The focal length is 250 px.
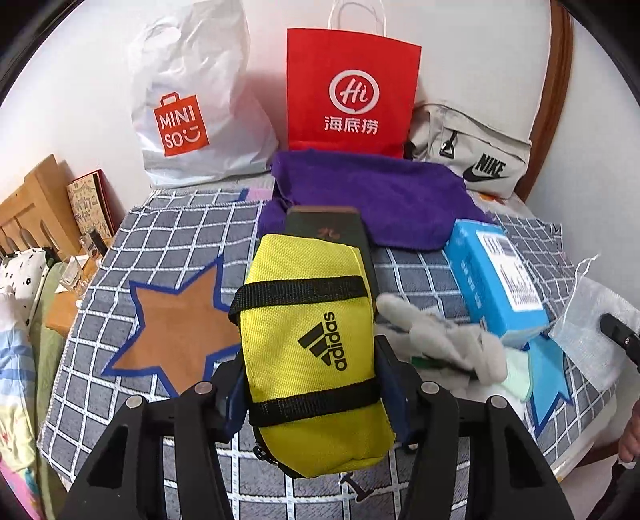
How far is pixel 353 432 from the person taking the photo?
0.086 meters

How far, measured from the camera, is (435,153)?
1.345 feet

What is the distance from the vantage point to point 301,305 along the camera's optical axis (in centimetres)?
9.8

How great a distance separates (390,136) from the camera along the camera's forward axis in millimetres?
388

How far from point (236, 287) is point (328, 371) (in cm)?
18.1

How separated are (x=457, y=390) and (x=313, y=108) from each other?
44.2 centimetres

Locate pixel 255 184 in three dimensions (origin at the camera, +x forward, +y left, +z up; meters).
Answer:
(0.387, 0.103, 0.158)

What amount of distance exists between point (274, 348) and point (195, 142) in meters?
0.353

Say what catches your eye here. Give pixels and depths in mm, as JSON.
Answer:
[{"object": "red paper bag", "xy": [352, 88], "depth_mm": 319}, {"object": "checked bed cover", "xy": [168, 228], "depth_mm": 308}, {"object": "beige Nike bag", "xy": [472, 160], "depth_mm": 389}, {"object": "pale green cloth", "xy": [516, 372], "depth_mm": 149}, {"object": "white glove", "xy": [440, 340], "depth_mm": 157}, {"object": "dark tin box", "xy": [328, 228], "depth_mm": 229}]

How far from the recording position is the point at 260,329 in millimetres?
91

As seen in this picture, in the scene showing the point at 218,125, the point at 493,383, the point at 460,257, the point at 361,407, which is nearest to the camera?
the point at 361,407

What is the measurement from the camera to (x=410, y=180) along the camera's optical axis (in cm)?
41.1

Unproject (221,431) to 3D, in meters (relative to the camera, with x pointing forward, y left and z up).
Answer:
(0.061, 0.029, -0.047)

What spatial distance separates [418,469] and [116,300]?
1.046 ft

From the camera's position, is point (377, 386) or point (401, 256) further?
point (401, 256)

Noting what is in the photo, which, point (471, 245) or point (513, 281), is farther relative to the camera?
point (471, 245)

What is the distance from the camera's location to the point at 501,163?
0.386 metres

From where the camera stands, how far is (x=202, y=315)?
22.7 cm
